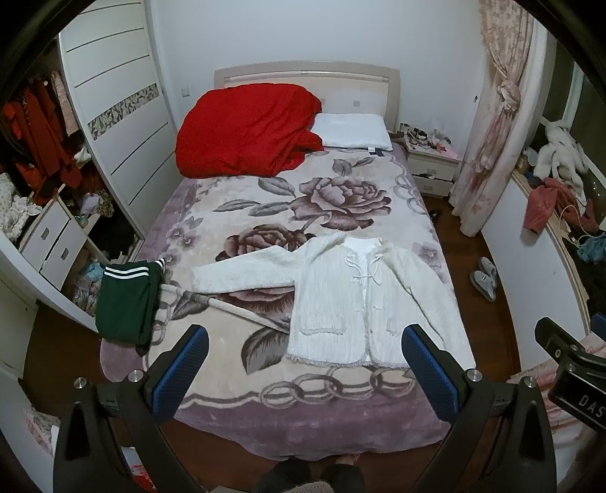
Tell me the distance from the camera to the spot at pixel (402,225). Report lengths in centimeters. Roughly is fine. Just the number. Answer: 107
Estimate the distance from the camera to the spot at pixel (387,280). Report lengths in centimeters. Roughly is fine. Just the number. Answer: 88
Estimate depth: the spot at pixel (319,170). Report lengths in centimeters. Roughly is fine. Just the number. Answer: 134
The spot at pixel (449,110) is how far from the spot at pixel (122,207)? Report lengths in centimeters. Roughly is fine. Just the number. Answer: 284
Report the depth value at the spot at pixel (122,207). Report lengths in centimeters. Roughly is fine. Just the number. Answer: 135
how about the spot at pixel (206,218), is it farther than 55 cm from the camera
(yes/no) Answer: yes
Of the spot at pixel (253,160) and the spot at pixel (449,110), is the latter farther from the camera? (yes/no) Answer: yes
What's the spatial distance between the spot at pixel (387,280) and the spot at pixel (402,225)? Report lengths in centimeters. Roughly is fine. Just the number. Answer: 35
